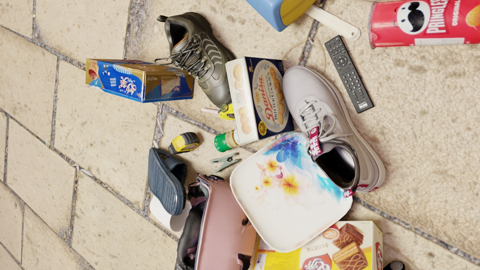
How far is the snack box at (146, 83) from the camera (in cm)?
80.6
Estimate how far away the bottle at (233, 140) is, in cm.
74.0
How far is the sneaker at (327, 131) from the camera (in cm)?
58.9
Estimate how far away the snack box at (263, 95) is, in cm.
63.4
